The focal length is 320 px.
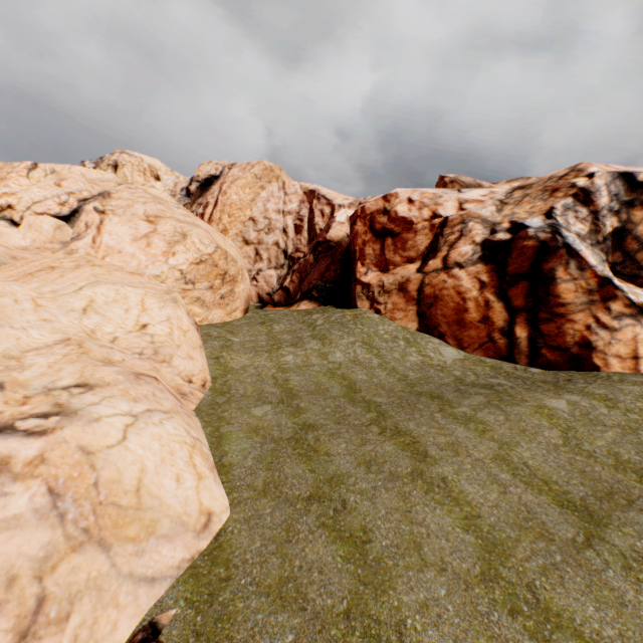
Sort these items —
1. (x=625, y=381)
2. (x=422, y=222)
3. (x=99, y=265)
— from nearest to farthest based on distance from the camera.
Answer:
(x=625, y=381) < (x=99, y=265) < (x=422, y=222)

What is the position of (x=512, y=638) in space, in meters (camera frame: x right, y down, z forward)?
(3.46, 5.73, 5.82)

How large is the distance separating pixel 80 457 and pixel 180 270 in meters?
18.5

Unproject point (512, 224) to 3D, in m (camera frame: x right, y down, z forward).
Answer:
(12.89, -6.53, 21.66)

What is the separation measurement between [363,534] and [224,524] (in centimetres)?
340

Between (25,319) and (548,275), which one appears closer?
(25,319)

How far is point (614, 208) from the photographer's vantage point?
20234mm

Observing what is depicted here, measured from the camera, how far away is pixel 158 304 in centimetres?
1571

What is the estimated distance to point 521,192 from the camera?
24312mm

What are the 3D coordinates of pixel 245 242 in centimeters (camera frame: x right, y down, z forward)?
(-1418, -1474, 6009)

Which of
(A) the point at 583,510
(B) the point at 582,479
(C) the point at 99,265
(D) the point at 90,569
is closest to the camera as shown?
(D) the point at 90,569

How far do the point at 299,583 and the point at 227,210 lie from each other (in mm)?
63405

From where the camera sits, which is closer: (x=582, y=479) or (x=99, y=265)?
(x=582, y=479)

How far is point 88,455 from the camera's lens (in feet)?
23.5

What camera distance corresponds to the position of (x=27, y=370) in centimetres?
873

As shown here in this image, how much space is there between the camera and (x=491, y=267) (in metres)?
21.4

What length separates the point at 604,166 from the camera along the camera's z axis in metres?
22.9

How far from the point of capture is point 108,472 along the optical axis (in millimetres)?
7180

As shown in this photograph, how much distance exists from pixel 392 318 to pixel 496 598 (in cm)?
1926

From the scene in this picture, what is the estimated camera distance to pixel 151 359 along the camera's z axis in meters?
12.9

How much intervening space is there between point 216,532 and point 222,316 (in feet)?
67.6

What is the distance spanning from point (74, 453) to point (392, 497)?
25.4 ft

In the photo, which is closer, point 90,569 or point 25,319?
point 90,569
